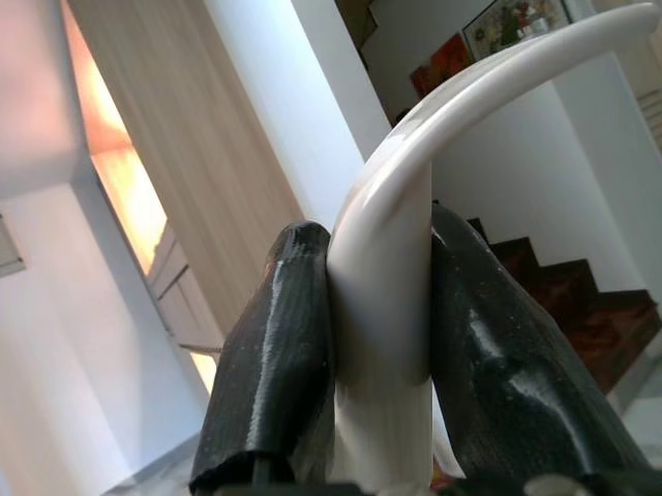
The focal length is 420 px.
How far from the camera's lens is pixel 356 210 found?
69mm

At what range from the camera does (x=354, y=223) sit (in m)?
0.070

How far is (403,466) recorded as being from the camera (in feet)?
0.293

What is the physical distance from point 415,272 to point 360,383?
26mm

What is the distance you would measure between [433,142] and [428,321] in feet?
0.105

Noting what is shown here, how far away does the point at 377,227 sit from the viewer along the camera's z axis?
6.7 cm

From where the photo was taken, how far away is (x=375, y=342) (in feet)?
0.246

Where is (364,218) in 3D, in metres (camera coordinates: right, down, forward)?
(0.005, -0.004, 0.068)

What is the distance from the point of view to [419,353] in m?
0.077

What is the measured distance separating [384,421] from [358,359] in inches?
0.69

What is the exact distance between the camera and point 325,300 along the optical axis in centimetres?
6.7

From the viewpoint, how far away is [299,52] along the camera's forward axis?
103.9 cm

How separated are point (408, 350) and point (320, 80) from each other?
1.040 m

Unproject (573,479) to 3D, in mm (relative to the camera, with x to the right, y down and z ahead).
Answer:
(44, 44, 76)

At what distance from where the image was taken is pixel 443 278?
70 mm

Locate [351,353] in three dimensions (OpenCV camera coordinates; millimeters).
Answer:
(4, 21, 77)
